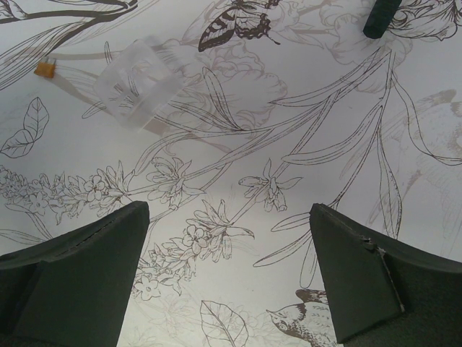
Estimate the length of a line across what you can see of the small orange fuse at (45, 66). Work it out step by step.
True size: about 1.9 cm
Edge pixels: (43, 76), (48, 57)
Apparent size = sqrt((48 - 43)^2 + (76 - 57)^2) = 20 px
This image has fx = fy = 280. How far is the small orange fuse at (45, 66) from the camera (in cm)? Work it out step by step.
Distance = focal length * true size / apparent size = 280 * 1.9 / 20 = 26.6 cm
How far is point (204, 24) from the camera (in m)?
0.24
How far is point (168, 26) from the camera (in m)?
0.24
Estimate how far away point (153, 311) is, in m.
0.23
